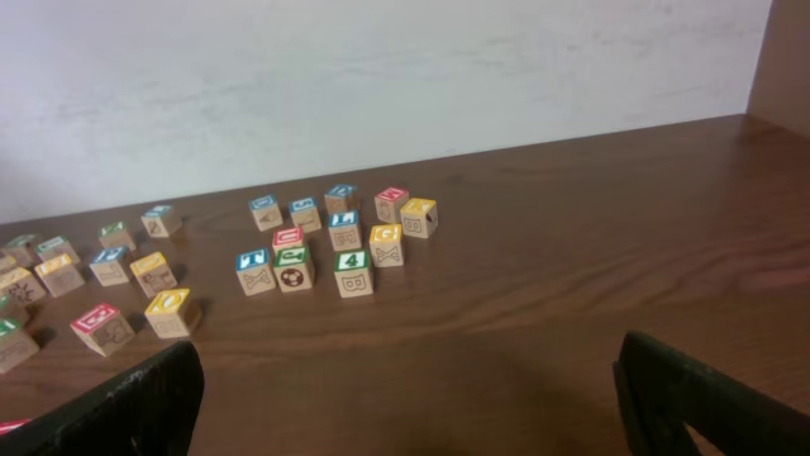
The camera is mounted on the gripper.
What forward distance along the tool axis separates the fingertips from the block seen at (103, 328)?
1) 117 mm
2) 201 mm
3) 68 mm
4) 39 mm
2) 201 mm
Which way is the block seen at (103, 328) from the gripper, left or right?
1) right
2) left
2) left
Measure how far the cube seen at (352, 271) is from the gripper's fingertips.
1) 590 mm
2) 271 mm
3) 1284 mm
2) 271 mm
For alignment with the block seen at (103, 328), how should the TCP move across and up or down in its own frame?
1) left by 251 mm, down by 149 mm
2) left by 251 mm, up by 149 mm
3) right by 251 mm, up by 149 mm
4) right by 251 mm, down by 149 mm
1) left by 251 mm, down by 149 mm
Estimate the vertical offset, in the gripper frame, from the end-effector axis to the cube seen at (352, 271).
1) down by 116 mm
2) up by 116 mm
1) down by 116 mm
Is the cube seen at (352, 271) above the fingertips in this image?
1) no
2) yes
2) yes
